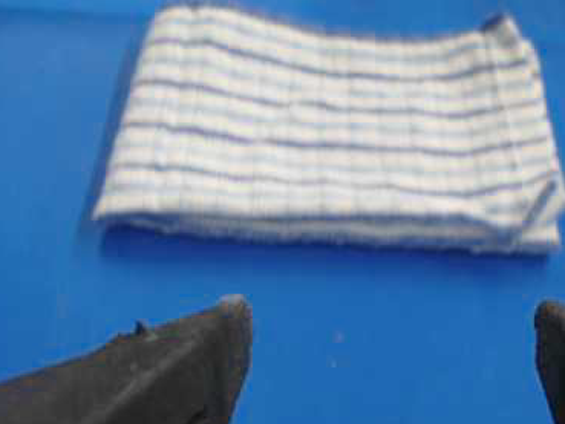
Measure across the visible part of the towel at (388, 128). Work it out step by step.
True size: about 18.4 cm
Endpoints: (123, 116), (551, 136)
Size in the image = sqrt((551 - 123)^2 + (136 - 116)^2) = 428 px
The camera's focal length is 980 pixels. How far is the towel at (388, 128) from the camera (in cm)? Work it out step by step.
Distance from the camera = focal length * true size / size in the image = 980 * 18.4 / 428 = 42.1 cm
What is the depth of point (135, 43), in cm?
46.6
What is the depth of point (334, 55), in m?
0.464
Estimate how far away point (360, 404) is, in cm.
34.2
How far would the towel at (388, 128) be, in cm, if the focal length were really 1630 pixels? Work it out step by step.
Distance from the camera = focal length * true size / size in the image = 1630 * 18.4 / 428 = 70.1 cm
